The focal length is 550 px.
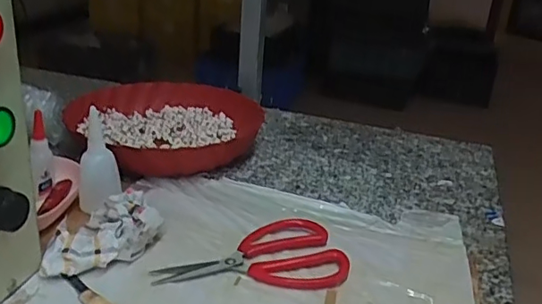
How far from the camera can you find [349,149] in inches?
30.63

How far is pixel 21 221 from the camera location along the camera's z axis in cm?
39.9

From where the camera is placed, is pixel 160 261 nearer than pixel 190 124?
Yes

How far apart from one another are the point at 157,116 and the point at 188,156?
0.680 ft

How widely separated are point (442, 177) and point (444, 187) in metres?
0.031

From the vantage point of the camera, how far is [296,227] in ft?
1.767

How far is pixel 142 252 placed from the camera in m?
0.496

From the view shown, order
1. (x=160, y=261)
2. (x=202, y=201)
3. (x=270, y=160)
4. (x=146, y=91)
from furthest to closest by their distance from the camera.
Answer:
(x=146, y=91) → (x=270, y=160) → (x=202, y=201) → (x=160, y=261)

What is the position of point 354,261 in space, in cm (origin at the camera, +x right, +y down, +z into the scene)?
(7.6, 9.9, 50.0)

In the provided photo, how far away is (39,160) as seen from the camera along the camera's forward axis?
0.566 meters

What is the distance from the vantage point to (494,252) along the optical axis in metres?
0.555

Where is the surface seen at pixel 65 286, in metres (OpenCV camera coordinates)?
(-0.166, 0.109, 0.449)

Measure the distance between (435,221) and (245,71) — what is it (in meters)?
0.423

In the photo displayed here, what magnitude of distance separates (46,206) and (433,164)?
492 millimetres

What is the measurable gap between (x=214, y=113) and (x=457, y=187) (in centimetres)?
35.7

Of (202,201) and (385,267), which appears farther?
(202,201)

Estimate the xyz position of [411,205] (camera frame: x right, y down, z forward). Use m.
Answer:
(0.161, 0.061, 0.635)

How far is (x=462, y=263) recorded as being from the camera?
0.530 metres

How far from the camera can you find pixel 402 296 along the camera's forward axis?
18.19 inches

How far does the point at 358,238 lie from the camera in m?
0.547

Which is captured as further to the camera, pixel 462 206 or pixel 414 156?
pixel 414 156

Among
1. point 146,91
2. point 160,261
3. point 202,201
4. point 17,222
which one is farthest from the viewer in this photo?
point 146,91

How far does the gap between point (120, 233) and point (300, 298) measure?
0.167 meters
